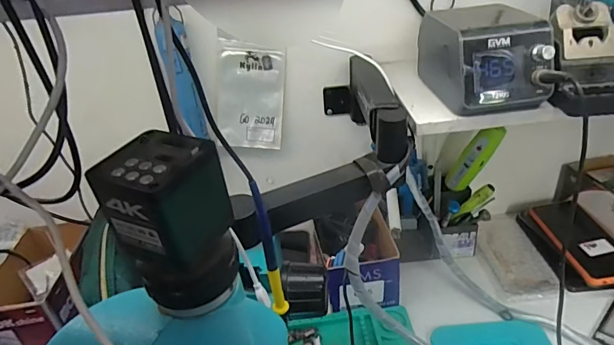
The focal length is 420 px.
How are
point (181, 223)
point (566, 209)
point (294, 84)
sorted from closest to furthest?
point (181, 223)
point (294, 84)
point (566, 209)

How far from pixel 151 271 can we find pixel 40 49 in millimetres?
115

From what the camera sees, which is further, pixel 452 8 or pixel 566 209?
pixel 566 209

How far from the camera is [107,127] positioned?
0.862 ft

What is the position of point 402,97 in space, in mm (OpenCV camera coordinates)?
(108, -84, 462)

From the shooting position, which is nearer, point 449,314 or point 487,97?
point 487,97

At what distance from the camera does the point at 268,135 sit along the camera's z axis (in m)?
0.603

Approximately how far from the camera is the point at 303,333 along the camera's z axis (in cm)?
54.4

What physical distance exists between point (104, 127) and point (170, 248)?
0.374ft

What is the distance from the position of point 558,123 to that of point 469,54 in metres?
0.394

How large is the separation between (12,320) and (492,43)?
64.3 cm

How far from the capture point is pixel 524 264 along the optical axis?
60.2cm

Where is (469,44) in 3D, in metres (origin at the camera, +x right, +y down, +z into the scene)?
(0.151, -0.119, 0.384)

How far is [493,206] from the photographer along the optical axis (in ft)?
2.368

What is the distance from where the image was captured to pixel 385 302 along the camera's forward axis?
0.558 metres

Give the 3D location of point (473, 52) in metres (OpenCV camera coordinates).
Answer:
(0.156, -0.112, 0.385)

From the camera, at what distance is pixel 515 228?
0.667m

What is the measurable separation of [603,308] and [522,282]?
98 mm

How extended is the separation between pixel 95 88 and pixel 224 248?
0.120 m

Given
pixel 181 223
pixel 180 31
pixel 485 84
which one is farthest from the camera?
pixel 180 31

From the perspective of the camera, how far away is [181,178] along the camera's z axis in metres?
0.181

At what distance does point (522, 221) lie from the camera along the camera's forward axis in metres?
0.677

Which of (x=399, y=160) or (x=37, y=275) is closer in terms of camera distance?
(x=399, y=160)
